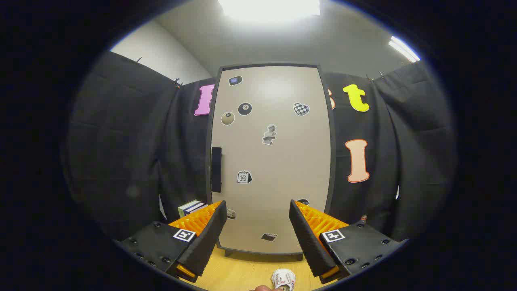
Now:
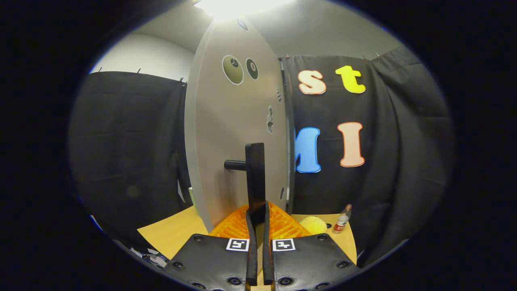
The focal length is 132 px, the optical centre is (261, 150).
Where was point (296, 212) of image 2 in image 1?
hidden
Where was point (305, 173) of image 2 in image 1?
hidden
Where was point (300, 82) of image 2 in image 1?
hidden
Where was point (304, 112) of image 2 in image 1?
hidden
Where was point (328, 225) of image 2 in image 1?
hidden
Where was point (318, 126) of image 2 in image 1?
hidden
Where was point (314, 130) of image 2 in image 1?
hidden
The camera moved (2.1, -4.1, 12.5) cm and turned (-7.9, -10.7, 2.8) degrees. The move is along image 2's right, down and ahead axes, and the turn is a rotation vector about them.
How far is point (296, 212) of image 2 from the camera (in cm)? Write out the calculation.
Same point in image 1: hidden, so can't triangulate
Depth by eye ≈ 80.5 cm
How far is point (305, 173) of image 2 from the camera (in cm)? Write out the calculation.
Same point in image 1: hidden, so can't triangulate
Depth by eye ≈ 77.9 cm
